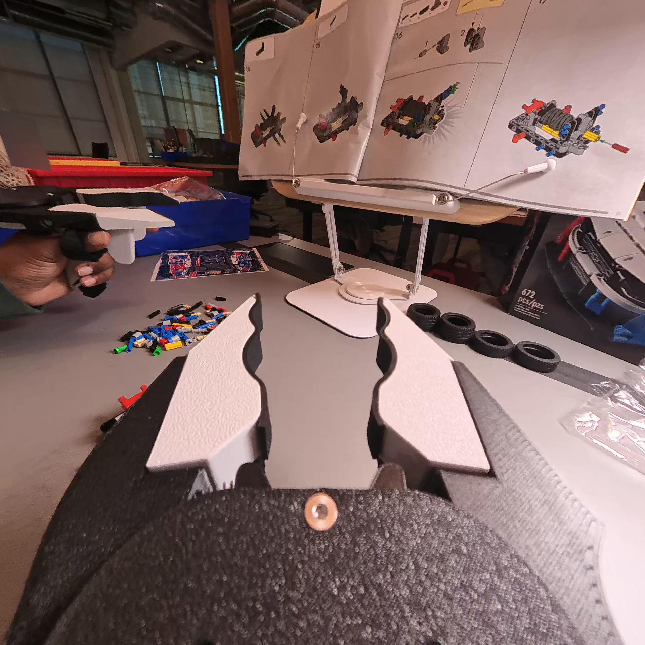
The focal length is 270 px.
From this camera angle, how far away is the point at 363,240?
91.38 inches

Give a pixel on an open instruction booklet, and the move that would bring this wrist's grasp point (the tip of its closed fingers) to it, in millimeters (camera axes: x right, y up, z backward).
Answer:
(436,104), offset (115, 205, -120)

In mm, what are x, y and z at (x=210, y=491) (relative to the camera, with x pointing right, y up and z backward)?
(-26, -40, -64)

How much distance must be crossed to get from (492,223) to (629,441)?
1.606 m

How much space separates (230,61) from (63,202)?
4939 millimetres

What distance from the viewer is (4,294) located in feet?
0.894

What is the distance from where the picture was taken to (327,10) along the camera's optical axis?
346 mm

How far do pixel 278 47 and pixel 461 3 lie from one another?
24.6cm

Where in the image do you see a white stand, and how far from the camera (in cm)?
(363, 307), 40.9 cm

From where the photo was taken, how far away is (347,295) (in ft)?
1.412

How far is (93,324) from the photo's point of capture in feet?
1.123

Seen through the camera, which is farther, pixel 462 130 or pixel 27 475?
pixel 462 130

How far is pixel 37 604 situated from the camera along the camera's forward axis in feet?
0.138

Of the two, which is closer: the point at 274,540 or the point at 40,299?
the point at 274,540

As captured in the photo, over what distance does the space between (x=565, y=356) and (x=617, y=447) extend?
5.48 inches

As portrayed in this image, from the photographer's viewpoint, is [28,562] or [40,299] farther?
[40,299]

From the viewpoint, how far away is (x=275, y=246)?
2.247ft

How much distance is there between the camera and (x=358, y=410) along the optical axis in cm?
24.4

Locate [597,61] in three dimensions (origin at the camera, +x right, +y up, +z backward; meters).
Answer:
(0.230, 0.217, -0.226)
